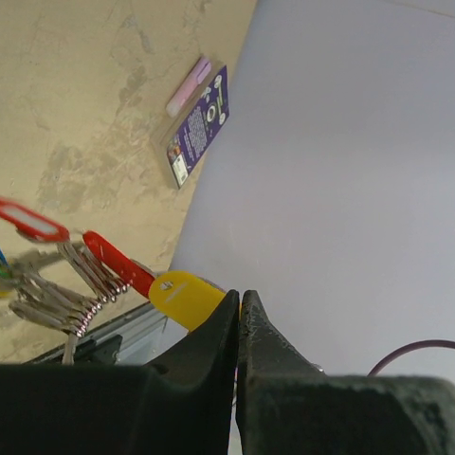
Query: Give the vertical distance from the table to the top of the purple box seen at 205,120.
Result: 2.3 cm.
